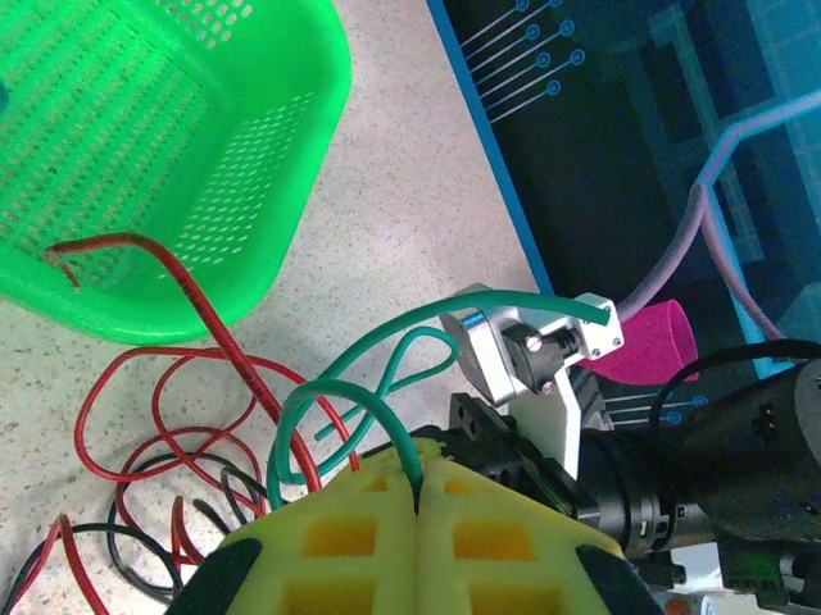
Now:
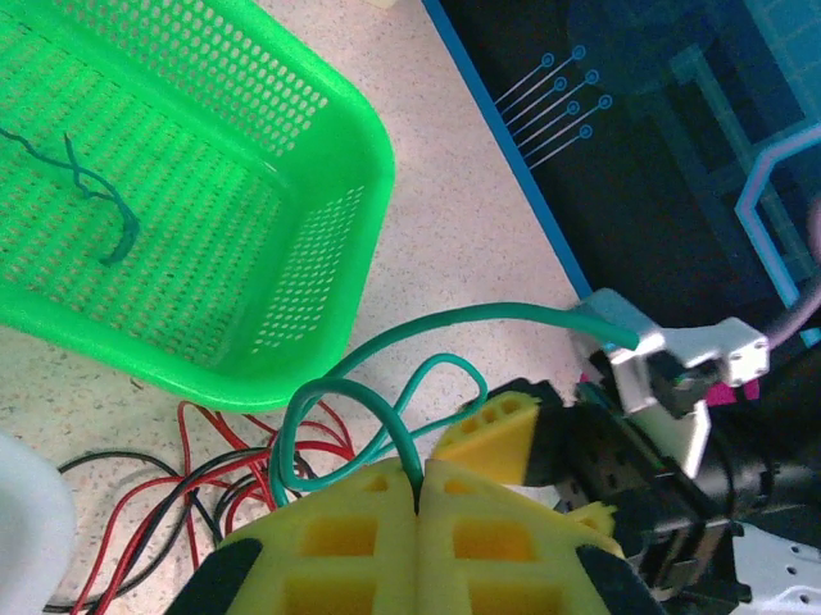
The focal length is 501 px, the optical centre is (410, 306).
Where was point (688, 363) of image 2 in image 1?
moved
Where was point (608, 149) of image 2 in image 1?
[575, 109]
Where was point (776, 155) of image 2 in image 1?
[741, 133]
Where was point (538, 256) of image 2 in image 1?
[492, 215]
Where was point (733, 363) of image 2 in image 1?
moved
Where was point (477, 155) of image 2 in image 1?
[438, 97]
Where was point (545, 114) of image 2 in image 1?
[513, 64]
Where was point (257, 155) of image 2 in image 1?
[181, 42]
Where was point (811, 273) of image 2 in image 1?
[756, 257]
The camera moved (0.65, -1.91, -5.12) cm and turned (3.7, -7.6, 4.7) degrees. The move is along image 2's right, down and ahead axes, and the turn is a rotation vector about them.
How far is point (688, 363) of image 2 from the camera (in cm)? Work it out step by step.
Match in image 1: it moved, so can't triangulate
Depth ~ 17.6 cm
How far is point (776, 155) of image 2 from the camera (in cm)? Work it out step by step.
Match in image 1: (741, 133)
Lens distortion: small
Corrected for the turn = (741, 133) rotated by (-3.7, 7.6, -4.7) degrees = (821, 122)
Shift in x = 821 - 776 = 45 px
Pixels from centre = 821 - 410 = 411 px
Depth = (focal length * move right - pixels from centre * move ahead) / shift = (501 * 0.65 - 411 * (-5.12)) / 45 = (325.65 - (-2104.32)) / 45 = 2429.97 / 45 = 54.0 cm
